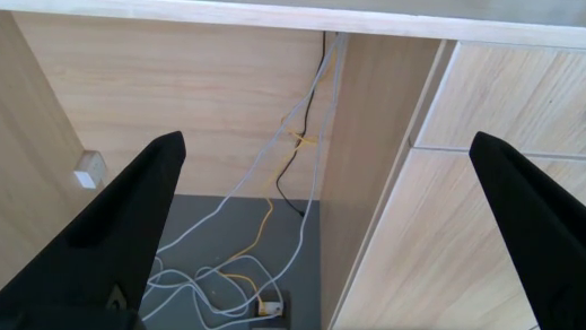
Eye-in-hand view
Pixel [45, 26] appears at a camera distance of 87 cm.
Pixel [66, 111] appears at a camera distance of 106 cm.
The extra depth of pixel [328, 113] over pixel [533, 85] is 69 cm.
